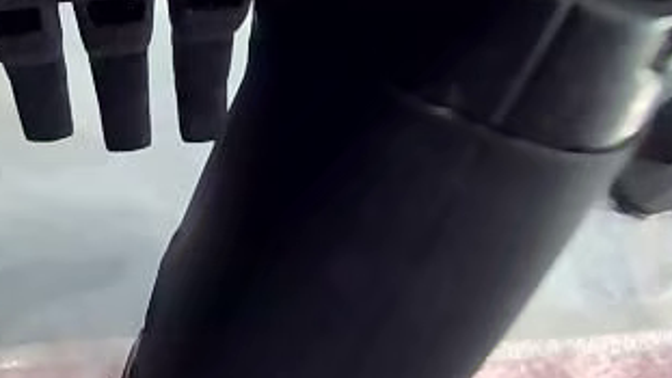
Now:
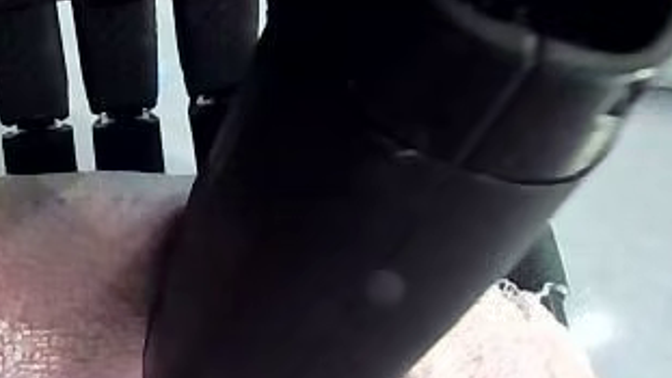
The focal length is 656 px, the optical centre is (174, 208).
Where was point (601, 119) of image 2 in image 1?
on the gripper
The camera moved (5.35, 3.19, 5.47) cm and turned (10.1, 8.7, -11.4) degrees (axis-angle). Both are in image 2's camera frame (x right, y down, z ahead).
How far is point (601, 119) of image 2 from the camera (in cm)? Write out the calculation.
Match in image 1: it moves with the camera, so can't triangulate
Estimated depth: about 4.7 cm
